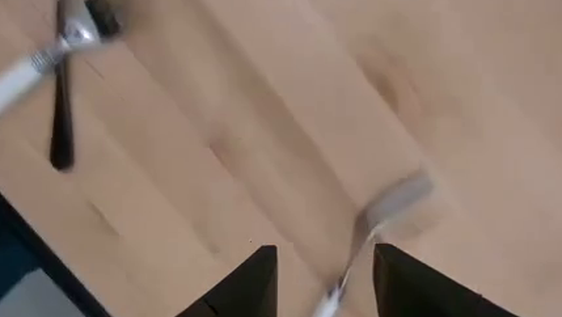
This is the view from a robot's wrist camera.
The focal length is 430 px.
Q: Point 56,270 and point 79,11: which one is nearer to the camera? Tell me briefly.
A: Point 79,11 is closest.
Q: Depth ordering question: point 77,300 in front of the white-handled fork at 336,292 relative to the camera?
A: No
Q: Guess how far point 442,153 is from the lens. Tell me briefly.
A: Depth: 207 mm.
Q: I want to know how far point 274,121 is from the camera. Tell me briefly.
A: 227 mm from the camera.
Q: distance camera point 461,245
Tell me briefly.
A: The camera is 215 mm from point 461,245.
Q: camera to point 316,59 distance pls
Tell me briefly.
A: It's about 213 mm away.
